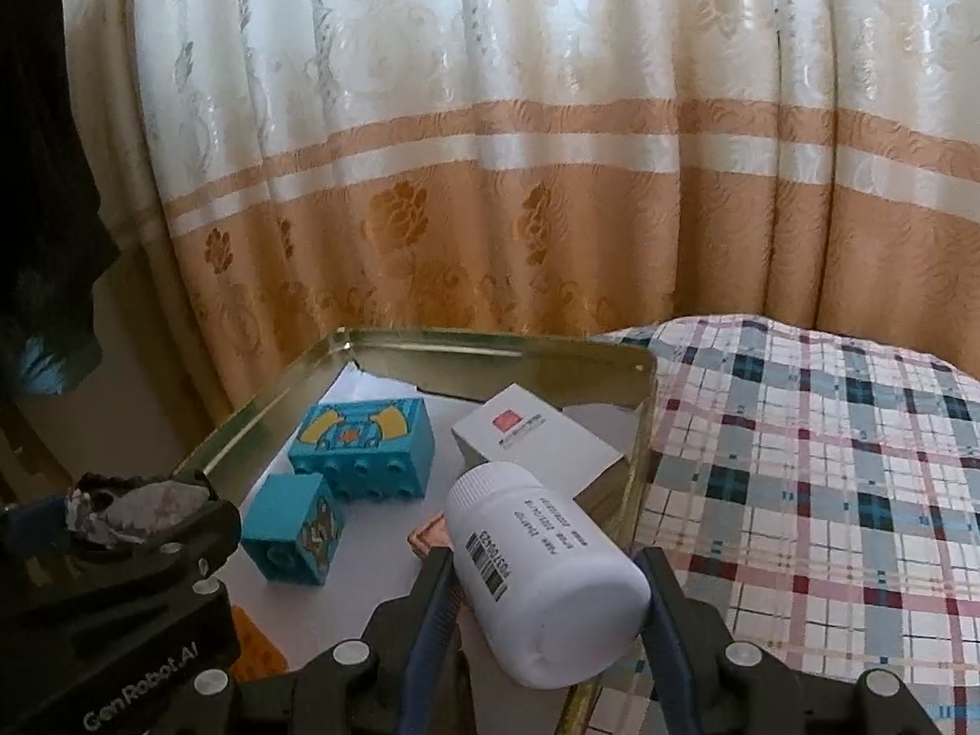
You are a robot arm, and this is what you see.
Imagine the robot picked up the white bottle and placed it at the plaid cloth at (864,508). Would it have moved the object closer to the camera or farther from the camera? -> farther
In relation to the plaid cloth at (864,508), is the blue block at (292,522) right or left in the image? -> left
To place the white bottle at the blue block at (292,522), which direction across the image would it travel, left or right? -> left
Can you confirm whether the white bottle is narrower than 5 cm? True or false? -> true
Hey, can you tell me whether the white bottle is closer to the camera or farther from it than the blue block at (292,522)? -> closer
